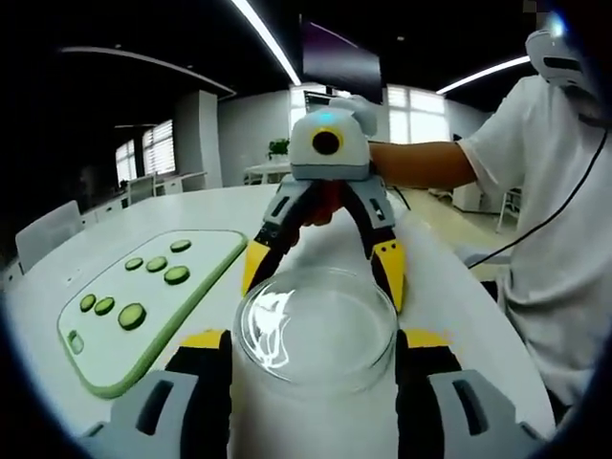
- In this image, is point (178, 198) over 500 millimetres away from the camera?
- Yes.
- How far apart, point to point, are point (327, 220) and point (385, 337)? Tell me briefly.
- Estimated: 157 millimetres.
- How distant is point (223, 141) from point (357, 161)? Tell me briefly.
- 5316 millimetres
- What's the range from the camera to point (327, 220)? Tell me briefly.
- 244 millimetres.
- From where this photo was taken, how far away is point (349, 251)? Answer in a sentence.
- It's 232 millimetres away.
